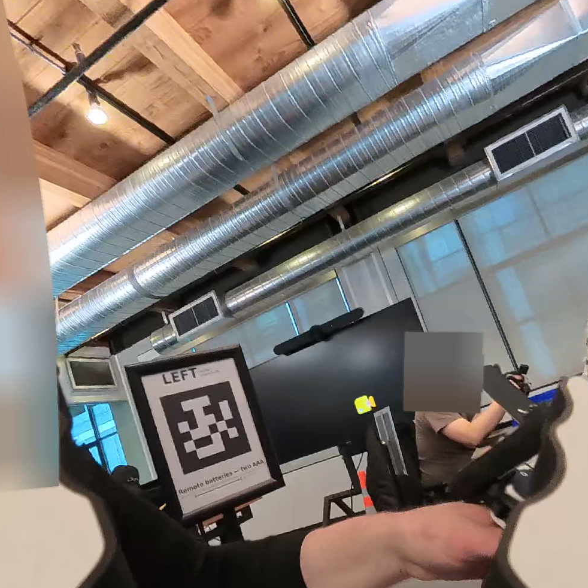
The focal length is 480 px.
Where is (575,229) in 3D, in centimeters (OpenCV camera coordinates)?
(285.4, -59.0, 501.0)

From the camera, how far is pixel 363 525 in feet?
1.53

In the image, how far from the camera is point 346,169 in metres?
3.72

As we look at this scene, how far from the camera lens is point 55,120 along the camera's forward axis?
3452 millimetres

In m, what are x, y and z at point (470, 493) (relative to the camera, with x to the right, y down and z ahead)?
(0.150, 0.171, 0.380)

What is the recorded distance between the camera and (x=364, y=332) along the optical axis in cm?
416.6

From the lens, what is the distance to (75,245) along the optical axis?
364.0cm

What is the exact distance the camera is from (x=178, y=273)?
13.982 feet

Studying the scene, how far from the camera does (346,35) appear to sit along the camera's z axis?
9.731 feet

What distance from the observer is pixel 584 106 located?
4.45m

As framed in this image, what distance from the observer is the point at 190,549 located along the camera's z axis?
18.76 inches
